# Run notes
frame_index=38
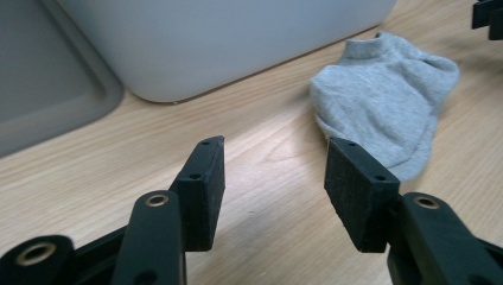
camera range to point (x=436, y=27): 31 cm.
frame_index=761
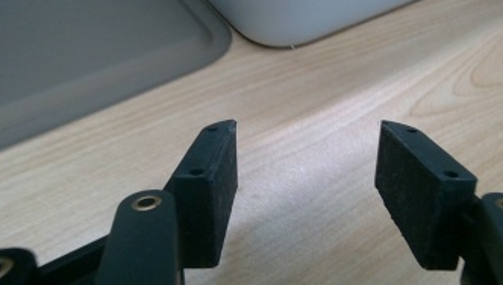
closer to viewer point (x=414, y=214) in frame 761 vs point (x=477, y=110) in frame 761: Point (x=414, y=214) in frame 761.
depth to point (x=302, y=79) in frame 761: 16 cm.
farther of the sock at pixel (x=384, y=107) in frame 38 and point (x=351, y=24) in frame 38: Point (x=351, y=24) in frame 38.
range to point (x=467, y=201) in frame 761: 7 cm.
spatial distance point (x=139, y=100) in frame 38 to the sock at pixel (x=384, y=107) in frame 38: 16 cm.
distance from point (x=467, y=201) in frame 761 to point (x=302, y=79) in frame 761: 11 cm.
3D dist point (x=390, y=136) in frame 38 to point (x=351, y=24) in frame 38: 14 cm.
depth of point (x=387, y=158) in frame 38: 15 cm.
